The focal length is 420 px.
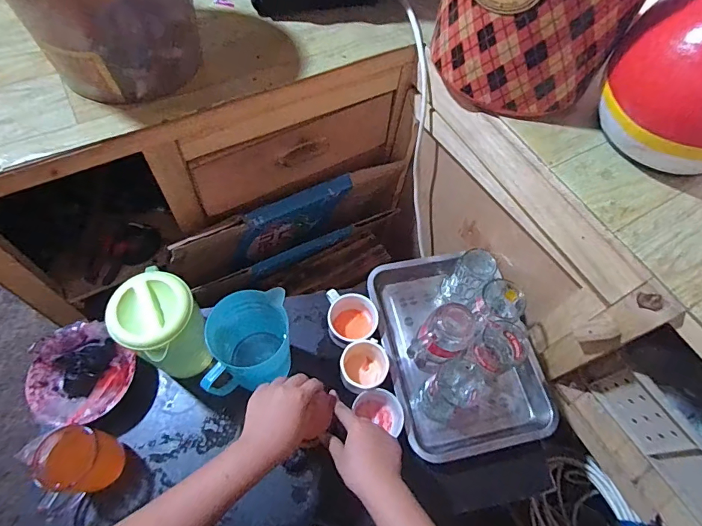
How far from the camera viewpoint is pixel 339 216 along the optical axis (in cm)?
101.4

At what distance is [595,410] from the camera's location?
0.77 metres

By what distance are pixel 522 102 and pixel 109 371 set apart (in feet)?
2.52

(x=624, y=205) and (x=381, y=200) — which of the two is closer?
(x=624, y=205)

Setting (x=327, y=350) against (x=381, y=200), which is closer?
(x=327, y=350)

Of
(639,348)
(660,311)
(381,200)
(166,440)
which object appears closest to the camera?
(660,311)

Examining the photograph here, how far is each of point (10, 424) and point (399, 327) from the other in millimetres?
1391

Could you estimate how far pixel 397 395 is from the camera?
0.71 metres

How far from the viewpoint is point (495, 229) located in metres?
0.80

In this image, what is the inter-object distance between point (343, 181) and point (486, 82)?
13.67 inches

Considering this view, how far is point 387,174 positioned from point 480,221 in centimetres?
25.4

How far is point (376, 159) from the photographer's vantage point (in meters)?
0.94

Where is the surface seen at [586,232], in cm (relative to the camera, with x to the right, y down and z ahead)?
(32.9, -4.3, 59.2)

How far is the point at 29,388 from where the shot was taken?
0.67 m

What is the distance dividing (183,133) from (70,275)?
398mm

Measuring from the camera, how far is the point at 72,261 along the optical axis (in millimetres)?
811

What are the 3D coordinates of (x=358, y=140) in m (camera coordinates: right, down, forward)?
(0.016, -0.251, 0.862)

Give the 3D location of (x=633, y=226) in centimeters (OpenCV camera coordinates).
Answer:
(38.4, -5.0, 57.6)

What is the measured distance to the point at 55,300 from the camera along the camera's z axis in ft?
2.53

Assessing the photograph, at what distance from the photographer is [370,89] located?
2.506 ft

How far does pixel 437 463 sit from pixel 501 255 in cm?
38.8

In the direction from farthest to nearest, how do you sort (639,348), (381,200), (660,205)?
(381,200)
(639,348)
(660,205)

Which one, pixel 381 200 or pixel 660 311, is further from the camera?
pixel 381 200
